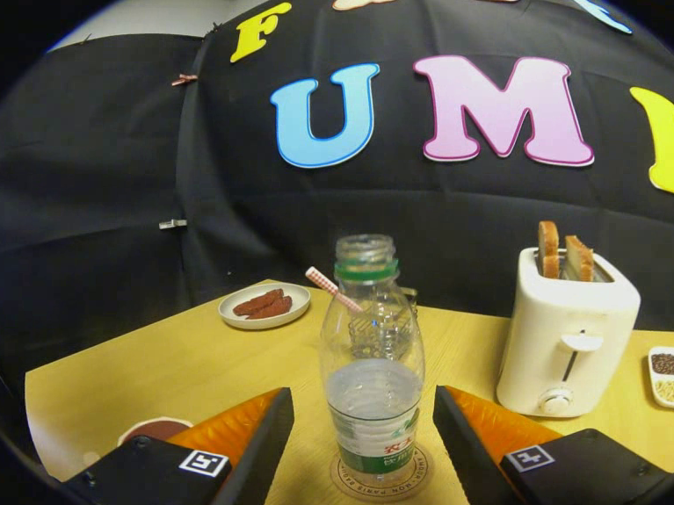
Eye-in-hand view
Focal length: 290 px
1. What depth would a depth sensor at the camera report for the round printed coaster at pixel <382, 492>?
Approx. 13.6 centimeters.
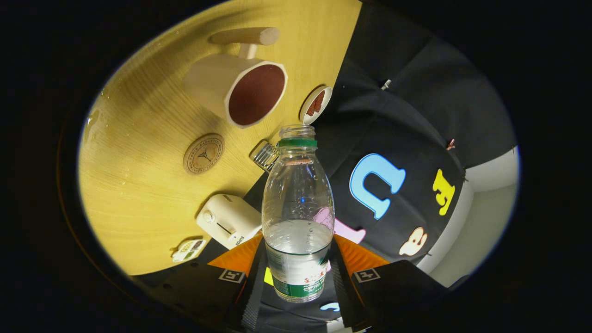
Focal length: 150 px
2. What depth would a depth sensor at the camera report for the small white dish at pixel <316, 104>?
Approx. 55.2 centimeters.
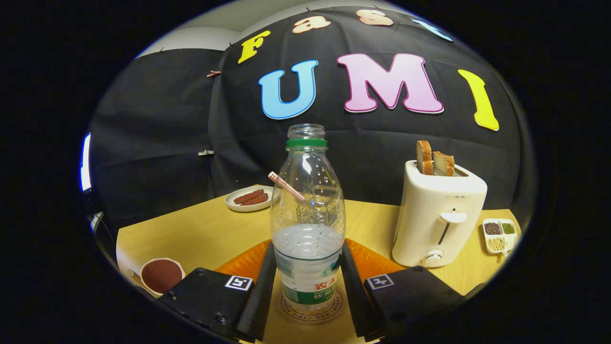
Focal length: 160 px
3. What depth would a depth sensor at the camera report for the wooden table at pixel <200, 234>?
Approx. 31.2 centimeters.
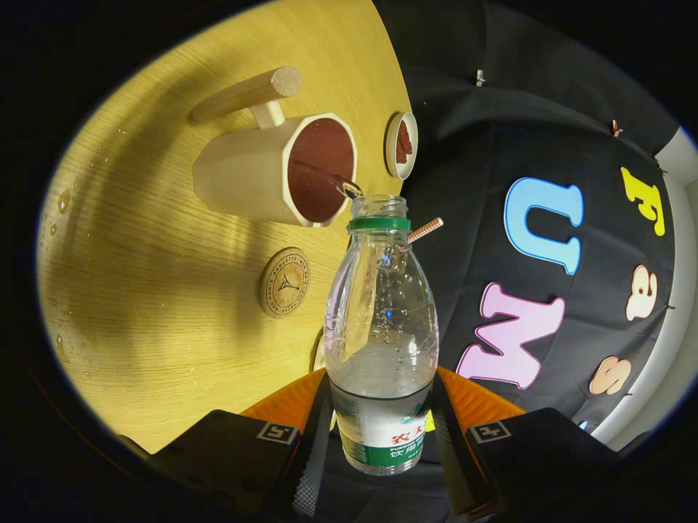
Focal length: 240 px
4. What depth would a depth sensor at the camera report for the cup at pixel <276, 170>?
Approx. 11.1 centimeters.
